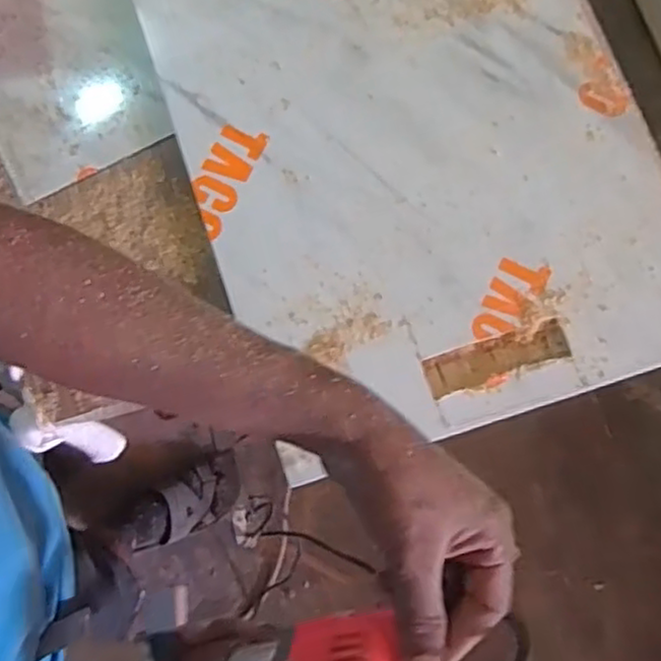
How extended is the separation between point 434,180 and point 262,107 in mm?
170

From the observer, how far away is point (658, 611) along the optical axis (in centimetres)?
148.9

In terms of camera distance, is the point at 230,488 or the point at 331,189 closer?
the point at 331,189

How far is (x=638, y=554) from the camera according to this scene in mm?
1513

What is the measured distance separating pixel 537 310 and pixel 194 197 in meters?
0.314

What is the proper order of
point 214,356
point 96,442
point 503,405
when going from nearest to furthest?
point 214,356
point 503,405
point 96,442

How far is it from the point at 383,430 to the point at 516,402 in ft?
0.912

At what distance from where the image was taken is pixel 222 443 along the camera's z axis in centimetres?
141.2

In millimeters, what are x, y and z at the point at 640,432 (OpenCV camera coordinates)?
(616, 201, 1528)

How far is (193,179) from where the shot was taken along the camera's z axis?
61.7 centimetres

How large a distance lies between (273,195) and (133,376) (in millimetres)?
315

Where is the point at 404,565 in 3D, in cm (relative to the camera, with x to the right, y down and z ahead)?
(3.4, 11.4, 35.9)

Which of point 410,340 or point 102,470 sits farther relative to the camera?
point 102,470

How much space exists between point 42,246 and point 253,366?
12.0 centimetres

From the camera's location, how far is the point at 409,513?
1.173 ft

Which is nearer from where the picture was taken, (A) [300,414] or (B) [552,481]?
(A) [300,414]

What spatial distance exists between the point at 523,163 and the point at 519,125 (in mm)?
38

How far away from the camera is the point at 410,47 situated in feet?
2.156

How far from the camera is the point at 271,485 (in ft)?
4.591

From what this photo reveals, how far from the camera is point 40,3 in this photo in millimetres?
661

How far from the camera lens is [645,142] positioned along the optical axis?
0.673 metres

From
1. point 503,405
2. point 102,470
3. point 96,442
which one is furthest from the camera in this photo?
point 102,470

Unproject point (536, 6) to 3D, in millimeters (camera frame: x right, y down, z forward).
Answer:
(193, -308, 679)
